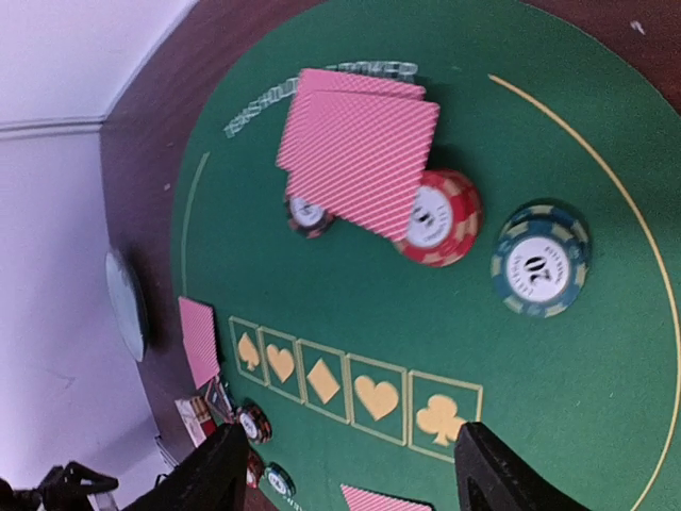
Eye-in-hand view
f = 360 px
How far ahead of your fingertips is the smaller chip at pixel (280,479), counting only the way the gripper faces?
About 12.6 cm.

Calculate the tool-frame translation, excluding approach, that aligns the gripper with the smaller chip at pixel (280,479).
Left: 6.6 cm, then down: 23.8 cm.

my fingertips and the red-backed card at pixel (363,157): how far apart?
About 13.3 cm.

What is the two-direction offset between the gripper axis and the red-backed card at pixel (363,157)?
Right: 0.7 cm, then up: 6.0 cm.

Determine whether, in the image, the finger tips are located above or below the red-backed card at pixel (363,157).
Below.

